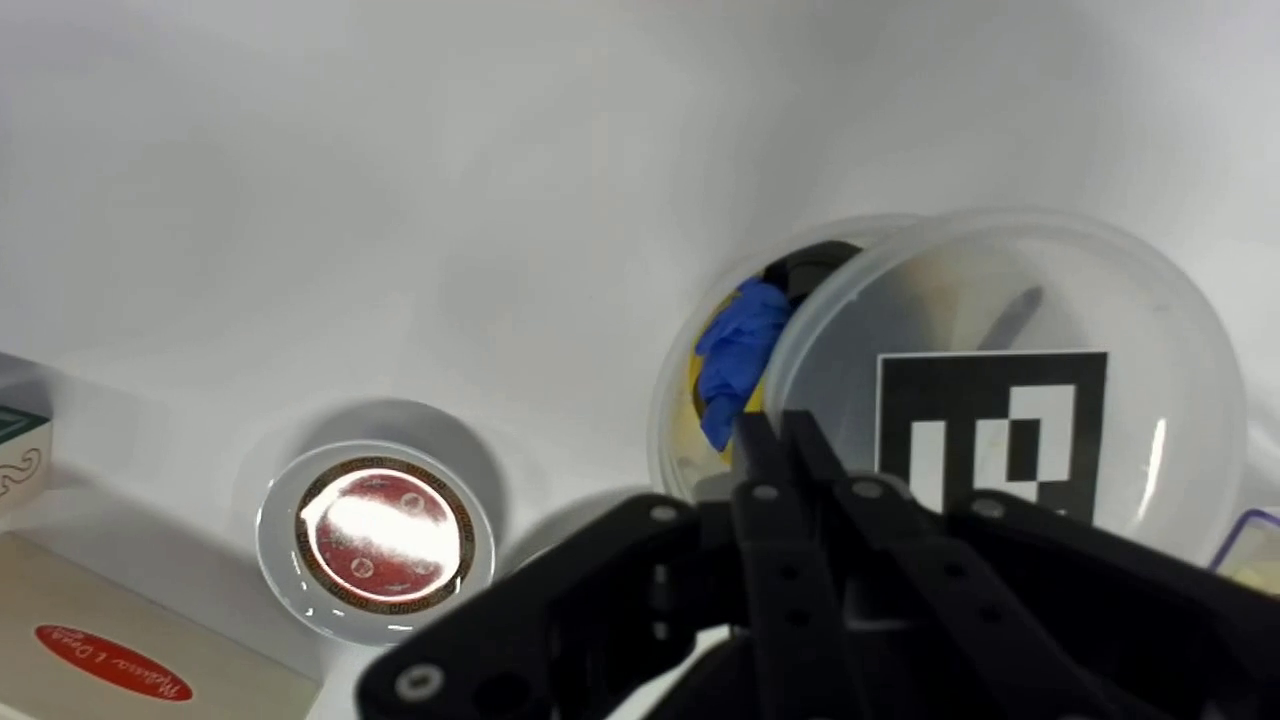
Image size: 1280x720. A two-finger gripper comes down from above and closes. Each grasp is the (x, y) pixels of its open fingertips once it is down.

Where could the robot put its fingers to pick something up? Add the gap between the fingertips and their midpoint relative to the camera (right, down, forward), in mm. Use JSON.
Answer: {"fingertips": [[281, 448], [447, 611]], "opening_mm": 90, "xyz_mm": [-106, 64, 281]}

